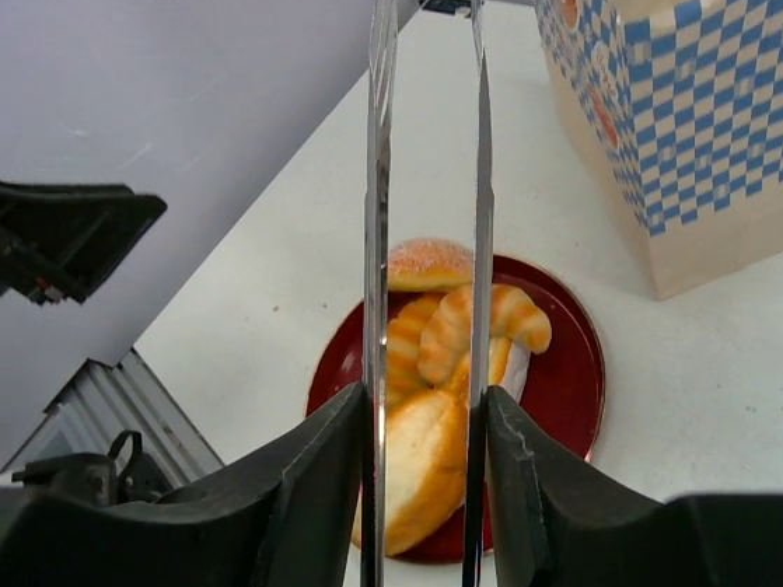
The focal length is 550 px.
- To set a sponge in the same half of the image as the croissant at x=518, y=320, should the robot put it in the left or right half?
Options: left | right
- right
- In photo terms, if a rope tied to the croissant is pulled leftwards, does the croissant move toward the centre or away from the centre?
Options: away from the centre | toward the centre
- toward the centre
